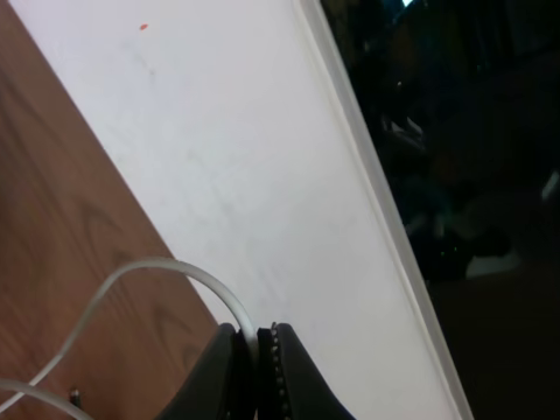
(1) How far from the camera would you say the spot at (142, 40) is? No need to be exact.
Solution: 19 inches
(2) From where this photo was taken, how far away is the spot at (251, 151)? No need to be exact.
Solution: 21 inches
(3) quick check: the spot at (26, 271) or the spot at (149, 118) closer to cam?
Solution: the spot at (26, 271)
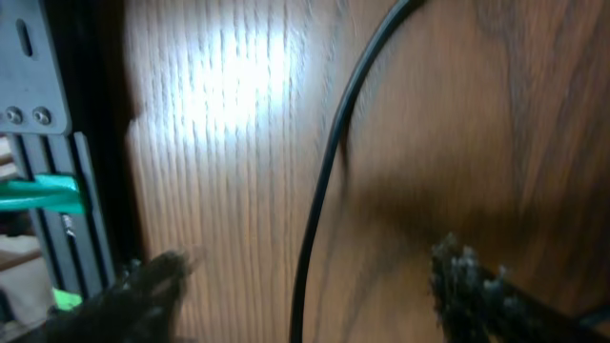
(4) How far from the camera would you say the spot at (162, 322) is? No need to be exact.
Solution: 3 inches
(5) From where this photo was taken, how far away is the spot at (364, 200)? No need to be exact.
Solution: 6 inches
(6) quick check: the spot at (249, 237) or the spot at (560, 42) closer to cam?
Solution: the spot at (560, 42)
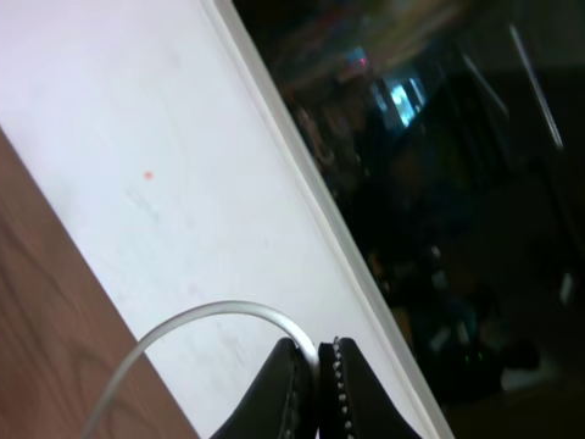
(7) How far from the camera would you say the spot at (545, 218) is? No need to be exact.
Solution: 87 inches
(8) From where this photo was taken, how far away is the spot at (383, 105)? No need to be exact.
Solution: 87 inches
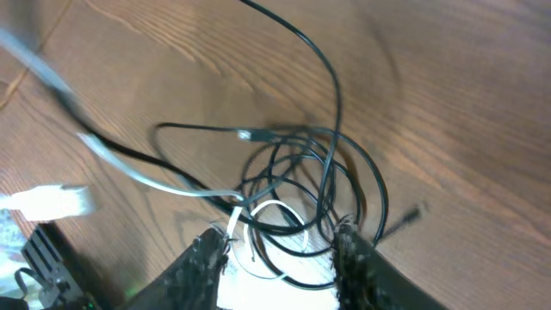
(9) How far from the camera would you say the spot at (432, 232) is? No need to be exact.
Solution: 11 inches
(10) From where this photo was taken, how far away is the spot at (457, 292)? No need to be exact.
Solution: 11 inches
